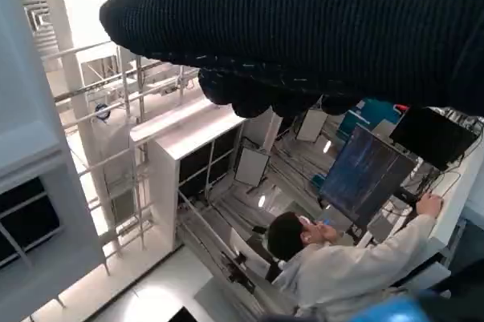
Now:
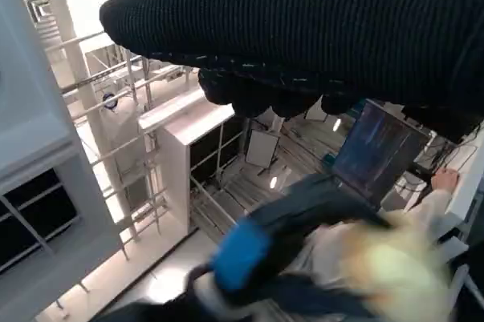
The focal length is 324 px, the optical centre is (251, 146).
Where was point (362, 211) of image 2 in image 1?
moved
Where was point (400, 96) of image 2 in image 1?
on the gripper
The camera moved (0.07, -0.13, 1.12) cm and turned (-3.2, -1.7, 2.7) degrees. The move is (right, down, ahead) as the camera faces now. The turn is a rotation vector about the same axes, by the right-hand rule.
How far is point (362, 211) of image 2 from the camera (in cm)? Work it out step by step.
Match in image 1: it moved, so can't triangulate
Depth ~ 20.0 cm
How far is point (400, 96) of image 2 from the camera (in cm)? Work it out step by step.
Match in image 1: it moves with the camera, so can't triangulate
Depth ~ 7.8 cm
